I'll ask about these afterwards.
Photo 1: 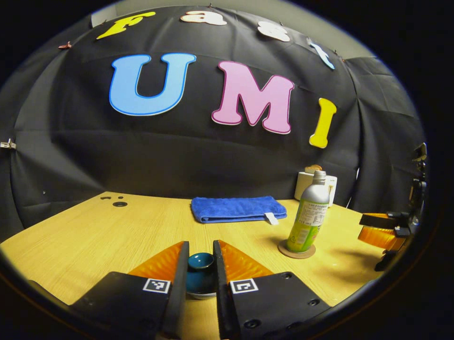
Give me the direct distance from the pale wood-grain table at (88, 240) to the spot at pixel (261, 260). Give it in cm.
About 34.9 cm apart.
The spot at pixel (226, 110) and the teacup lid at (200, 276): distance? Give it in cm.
They're about 59.9 cm apart.
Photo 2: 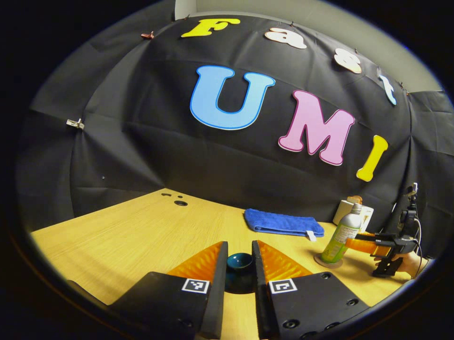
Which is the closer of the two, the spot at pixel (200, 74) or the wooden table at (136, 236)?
The wooden table at (136, 236).
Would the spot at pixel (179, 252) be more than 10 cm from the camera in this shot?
yes
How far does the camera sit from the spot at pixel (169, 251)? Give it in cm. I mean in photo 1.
About 10.8 cm from the camera.
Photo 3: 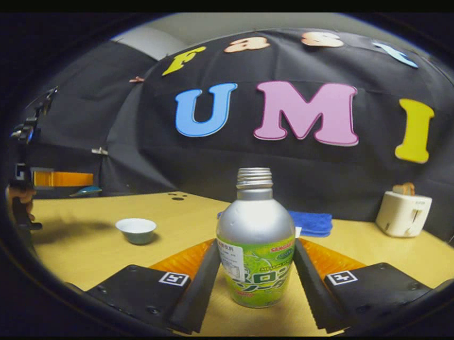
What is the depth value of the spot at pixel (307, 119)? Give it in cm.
The camera is 47.3 cm from the spot at pixel (307, 119).
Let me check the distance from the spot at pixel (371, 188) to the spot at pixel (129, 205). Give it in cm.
Looks like 92.7 cm.
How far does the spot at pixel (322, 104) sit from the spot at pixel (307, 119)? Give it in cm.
They're about 8.8 cm apart.
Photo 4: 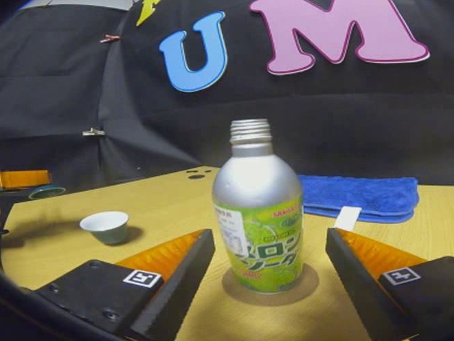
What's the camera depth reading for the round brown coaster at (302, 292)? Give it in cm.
It's about 15.5 cm away.
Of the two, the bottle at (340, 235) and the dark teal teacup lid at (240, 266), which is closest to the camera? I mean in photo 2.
the dark teal teacup lid
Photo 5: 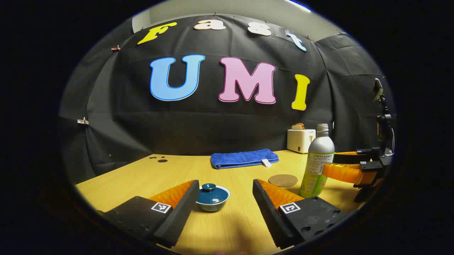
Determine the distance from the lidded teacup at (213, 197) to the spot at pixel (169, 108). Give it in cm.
Approximately 58.9 cm.
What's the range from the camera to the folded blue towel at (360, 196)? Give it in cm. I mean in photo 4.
The depth is 29.0 cm.
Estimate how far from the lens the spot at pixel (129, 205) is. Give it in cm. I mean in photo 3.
Roughly 52.8 cm.
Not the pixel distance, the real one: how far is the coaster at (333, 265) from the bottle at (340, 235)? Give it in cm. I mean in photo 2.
Roughly 11.0 cm.
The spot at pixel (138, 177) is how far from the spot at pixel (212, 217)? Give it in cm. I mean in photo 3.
About 53.7 cm apart.
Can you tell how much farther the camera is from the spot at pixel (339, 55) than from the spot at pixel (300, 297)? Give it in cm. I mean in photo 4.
Depth difference is 17.0 cm.
